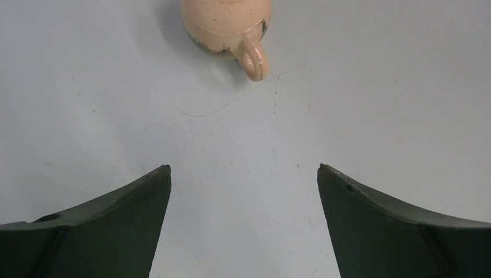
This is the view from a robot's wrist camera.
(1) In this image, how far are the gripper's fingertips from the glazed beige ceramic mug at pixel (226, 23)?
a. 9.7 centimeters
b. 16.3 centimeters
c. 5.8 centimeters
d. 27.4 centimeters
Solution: b
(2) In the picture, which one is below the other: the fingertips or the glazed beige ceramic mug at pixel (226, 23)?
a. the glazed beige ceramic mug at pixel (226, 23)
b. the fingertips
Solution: b
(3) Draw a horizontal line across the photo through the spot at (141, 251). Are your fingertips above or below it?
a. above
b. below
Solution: a
